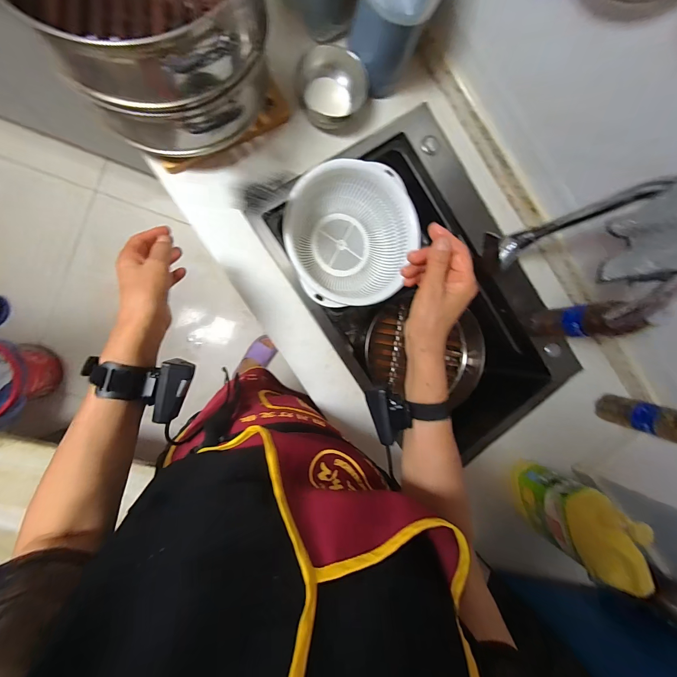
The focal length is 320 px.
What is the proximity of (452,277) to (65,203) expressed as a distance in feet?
4.917

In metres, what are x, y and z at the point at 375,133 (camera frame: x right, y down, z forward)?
(0.074, -0.414, 0.661)

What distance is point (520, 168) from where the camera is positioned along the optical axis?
66.8 cm

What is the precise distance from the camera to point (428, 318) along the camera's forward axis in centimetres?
35.2

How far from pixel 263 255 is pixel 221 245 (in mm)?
77

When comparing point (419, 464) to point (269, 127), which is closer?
point (419, 464)

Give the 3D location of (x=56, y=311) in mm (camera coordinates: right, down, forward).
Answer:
(-1087, -102, 1198)

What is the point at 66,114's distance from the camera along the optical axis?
1.035m

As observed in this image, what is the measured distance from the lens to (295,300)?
2.012ft

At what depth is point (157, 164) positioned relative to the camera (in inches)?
21.69

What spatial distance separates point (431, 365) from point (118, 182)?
1.424 meters

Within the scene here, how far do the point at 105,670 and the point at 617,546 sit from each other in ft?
2.173

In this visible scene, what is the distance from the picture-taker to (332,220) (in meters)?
0.691

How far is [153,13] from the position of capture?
1.443ft

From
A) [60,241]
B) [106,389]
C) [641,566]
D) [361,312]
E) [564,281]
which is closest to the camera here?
[106,389]

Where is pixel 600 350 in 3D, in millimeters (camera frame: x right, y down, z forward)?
(577, 28, 732)

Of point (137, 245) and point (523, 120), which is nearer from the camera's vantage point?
point (137, 245)

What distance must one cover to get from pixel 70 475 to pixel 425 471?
36.4 cm

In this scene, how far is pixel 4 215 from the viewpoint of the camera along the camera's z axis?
117.9 centimetres

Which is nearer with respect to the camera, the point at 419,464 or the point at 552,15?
the point at 419,464

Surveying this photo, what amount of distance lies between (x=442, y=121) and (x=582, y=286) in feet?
1.490

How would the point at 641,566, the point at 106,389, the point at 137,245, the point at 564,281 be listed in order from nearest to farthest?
the point at 106,389 < the point at 137,245 < the point at 641,566 < the point at 564,281

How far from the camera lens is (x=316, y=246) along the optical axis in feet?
2.201
